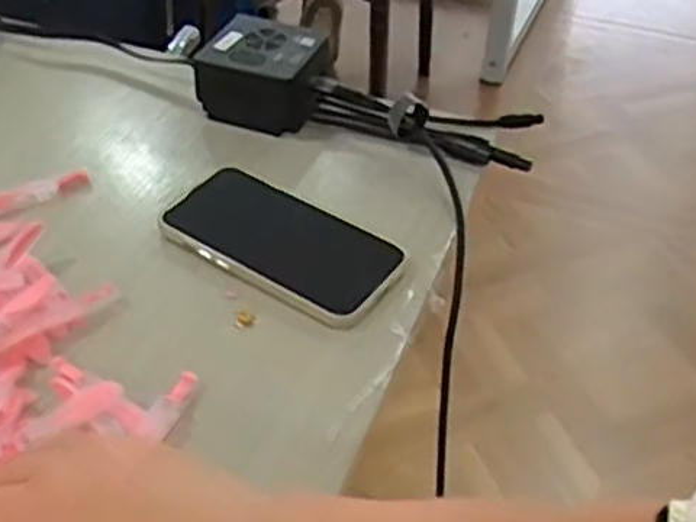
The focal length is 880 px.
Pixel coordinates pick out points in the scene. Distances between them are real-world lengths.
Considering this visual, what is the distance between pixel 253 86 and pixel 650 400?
1029 millimetres

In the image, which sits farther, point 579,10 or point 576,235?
point 579,10

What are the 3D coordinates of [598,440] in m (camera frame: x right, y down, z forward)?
(0.381, 0.273, 1.358)

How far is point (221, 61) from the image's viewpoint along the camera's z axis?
0.60 meters

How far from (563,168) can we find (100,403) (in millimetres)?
1533

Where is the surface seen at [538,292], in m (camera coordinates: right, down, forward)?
(0.322, 0.053, 1.500)

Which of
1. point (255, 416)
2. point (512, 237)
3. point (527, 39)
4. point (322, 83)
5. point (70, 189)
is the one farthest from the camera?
point (527, 39)

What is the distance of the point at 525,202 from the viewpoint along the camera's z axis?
170.2 cm

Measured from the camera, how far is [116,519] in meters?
0.31

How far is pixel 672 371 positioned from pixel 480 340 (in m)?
0.32

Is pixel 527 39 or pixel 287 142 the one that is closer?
pixel 287 142

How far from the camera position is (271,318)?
491 mm

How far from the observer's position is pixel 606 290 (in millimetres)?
1555

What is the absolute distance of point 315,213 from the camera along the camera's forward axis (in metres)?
0.55

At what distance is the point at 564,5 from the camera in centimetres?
223.9

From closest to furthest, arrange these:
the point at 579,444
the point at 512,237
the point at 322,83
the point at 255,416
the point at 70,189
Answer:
1. the point at 255,416
2. the point at 70,189
3. the point at 322,83
4. the point at 579,444
5. the point at 512,237

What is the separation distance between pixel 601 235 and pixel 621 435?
1.505 feet

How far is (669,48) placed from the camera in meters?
2.20

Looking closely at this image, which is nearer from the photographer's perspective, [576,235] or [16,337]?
[16,337]

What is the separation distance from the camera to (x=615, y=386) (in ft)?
4.65

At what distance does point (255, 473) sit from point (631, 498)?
1.01 metres

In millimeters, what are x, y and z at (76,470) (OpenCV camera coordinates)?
(-100, 77, 323)

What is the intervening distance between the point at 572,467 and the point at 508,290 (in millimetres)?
312
